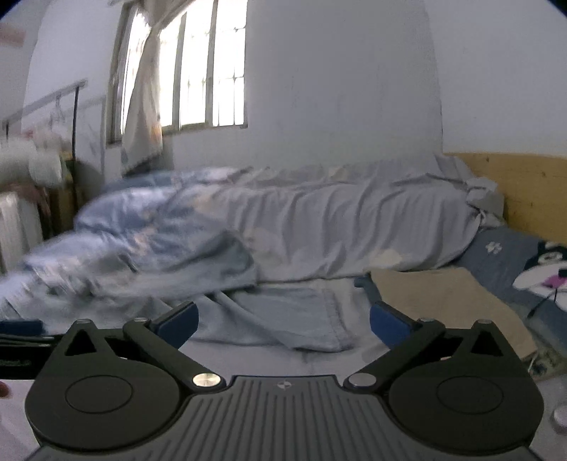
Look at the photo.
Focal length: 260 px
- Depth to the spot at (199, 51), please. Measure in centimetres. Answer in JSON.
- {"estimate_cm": 128.6}
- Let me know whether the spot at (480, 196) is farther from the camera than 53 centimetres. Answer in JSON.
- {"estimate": true}
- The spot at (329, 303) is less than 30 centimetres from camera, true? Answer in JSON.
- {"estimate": false}
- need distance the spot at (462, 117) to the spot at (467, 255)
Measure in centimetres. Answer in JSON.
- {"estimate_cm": 84.1}
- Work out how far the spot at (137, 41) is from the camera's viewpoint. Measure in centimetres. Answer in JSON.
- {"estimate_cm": 122.3}
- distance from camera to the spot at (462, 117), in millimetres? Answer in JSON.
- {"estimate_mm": 1032}
